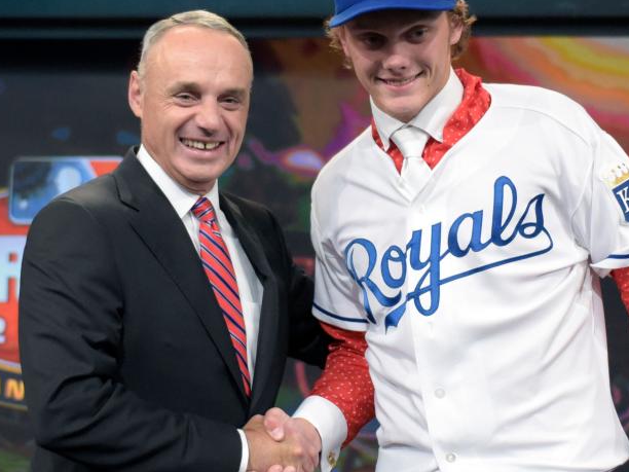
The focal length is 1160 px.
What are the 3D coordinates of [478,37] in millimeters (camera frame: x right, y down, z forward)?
(704, -851, 4973)

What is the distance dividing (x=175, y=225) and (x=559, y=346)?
739 mm

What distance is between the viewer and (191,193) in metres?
2.29

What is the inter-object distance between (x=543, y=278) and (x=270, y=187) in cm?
315

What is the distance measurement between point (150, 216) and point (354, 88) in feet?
9.97

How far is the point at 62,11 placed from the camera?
4991 mm

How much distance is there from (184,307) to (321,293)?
0.38m

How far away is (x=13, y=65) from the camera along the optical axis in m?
5.25

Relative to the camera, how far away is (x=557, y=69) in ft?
16.2

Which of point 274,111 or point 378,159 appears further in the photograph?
point 274,111

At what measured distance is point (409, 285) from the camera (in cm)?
203

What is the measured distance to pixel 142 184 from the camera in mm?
2212

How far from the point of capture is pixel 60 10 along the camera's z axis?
16.4 ft

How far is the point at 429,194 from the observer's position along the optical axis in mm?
2051

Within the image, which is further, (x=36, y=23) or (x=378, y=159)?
(x=36, y=23)

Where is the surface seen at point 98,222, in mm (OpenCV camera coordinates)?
(-386, -24, 2083)

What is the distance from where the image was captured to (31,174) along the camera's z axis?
521 cm

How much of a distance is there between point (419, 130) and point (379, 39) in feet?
0.59

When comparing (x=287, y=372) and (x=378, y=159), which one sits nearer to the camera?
(x=378, y=159)

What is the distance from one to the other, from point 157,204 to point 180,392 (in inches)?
14.2

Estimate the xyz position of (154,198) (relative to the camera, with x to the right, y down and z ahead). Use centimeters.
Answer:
(-30, -7, 219)
